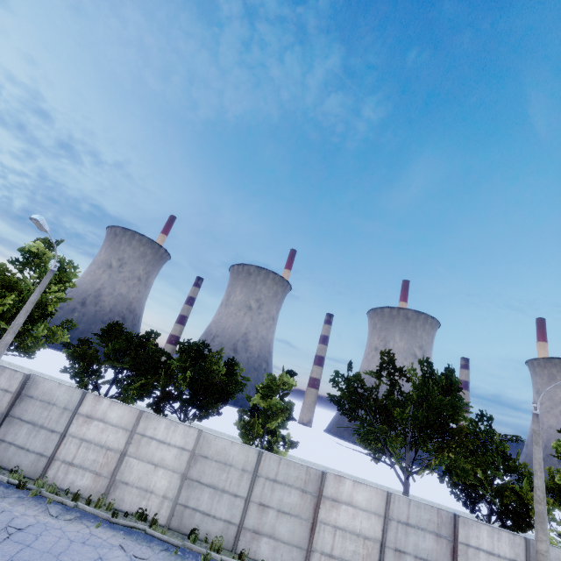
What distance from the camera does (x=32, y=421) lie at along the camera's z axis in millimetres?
12750

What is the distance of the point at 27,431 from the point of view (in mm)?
12586

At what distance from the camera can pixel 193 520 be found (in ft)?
38.0

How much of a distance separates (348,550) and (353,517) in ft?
3.71

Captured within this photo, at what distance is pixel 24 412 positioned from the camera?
12.9 m

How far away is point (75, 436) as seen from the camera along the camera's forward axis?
1258cm

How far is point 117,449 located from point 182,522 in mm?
4149

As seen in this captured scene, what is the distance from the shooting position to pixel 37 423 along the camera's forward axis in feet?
41.7

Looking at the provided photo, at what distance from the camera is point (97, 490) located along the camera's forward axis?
39.0 feet

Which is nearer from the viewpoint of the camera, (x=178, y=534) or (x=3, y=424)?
(x=178, y=534)

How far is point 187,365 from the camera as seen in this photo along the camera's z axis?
1798 centimetres

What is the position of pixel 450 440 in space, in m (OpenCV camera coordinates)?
(8.05, 7.59, 13.31)

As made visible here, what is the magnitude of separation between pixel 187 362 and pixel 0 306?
33.0 ft

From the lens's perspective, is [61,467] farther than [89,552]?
Yes

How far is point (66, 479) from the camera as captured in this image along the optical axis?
1198 centimetres

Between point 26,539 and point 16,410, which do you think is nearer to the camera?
point 26,539

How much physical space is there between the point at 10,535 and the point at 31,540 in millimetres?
655

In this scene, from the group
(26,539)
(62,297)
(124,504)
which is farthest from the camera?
(62,297)

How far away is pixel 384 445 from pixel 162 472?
12.1 m

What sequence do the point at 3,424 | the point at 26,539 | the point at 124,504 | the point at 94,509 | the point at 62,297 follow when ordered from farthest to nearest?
the point at 62,297 > the point at 3,424 > the point at 124,504 > the point at 94,509 > the point at 26,539

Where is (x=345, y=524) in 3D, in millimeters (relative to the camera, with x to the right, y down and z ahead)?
(2728, 10199, 11719)

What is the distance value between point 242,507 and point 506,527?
16.1 m

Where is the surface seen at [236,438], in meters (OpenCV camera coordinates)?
(-5.43, 19.41, 34.41)
